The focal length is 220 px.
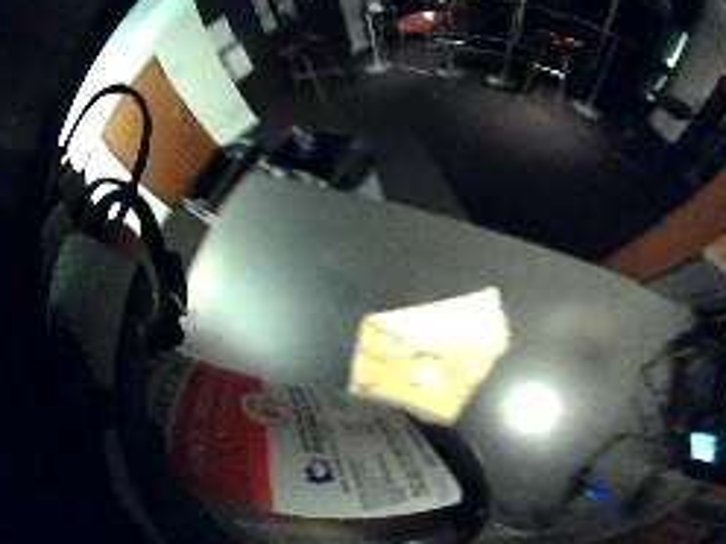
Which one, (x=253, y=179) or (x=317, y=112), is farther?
(x=317, y=112)

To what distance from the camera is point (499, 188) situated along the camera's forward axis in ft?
4.227

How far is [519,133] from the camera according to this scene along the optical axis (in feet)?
4.254

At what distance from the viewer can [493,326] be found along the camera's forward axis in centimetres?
34.2

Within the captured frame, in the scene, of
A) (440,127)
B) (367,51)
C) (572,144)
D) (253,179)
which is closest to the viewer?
(253,179)

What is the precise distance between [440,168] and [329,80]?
8.786 ft

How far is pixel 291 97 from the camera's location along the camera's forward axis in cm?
272.7

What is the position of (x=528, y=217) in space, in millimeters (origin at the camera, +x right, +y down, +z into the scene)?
(1044, -331, 1139)

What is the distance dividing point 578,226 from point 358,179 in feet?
4.759

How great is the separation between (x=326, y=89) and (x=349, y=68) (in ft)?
1.500

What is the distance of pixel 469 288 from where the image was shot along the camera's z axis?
39.4cm

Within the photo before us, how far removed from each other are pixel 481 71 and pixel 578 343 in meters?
2.801

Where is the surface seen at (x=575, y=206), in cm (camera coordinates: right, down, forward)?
(134.8, -39.9, 97.2)

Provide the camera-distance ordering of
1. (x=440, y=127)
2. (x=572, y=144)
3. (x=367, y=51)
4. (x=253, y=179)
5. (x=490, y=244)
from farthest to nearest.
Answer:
(x=367, y=51)
(x=440, y=127)
(x=572, y=144)
(x=253, y=179)
(x=490, y=244)

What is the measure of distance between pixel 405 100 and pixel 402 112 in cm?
24.7

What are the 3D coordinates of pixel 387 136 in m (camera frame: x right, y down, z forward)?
(0.205, -1.280, 1.848)

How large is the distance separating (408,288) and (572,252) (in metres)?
1.248

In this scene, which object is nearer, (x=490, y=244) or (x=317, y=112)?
(x=490, y=244)

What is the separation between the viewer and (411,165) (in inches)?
64.19

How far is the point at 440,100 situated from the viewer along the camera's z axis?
1770 mm

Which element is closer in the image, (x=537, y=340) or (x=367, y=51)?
(x=537, y=340)

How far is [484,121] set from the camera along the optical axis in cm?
148.3

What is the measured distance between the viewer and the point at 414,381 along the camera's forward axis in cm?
35.9
